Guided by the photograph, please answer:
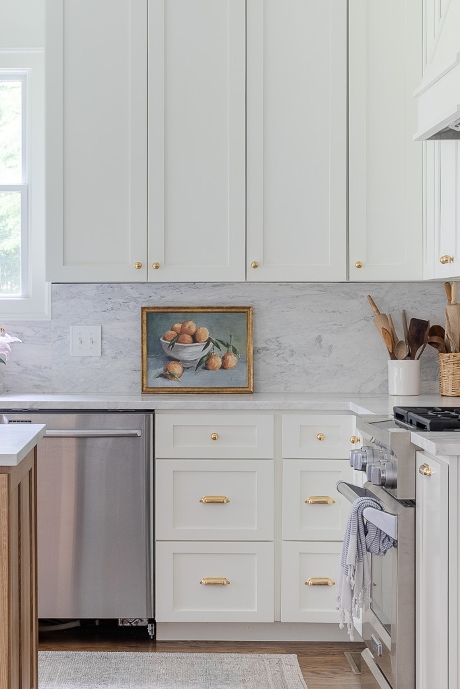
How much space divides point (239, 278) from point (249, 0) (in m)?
1.13

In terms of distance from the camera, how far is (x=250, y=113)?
4658mm

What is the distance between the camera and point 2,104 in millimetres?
5083

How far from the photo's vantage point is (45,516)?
441 centimetres

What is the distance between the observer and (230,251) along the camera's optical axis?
4696mm

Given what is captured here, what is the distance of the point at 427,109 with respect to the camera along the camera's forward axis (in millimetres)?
3760

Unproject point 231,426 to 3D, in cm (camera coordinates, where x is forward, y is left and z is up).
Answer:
(447, 0, -32)

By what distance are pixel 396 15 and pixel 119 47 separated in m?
1.13

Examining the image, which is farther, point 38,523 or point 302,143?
point 302,143

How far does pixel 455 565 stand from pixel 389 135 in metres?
2.20

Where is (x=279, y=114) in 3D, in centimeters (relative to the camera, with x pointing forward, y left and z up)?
(467, -20, 94)

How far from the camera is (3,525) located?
105 inches

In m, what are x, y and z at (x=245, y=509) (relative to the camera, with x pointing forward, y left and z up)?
(4.48, -0.06, -0.65)

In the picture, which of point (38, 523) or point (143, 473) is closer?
point (38, 523)

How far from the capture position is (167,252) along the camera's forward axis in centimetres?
469

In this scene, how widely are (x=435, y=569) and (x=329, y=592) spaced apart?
1416 mm

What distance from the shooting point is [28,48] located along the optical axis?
5011 mm

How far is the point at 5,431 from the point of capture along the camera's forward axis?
3150mm

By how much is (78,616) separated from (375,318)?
70.8 inches

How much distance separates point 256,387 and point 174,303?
512mm
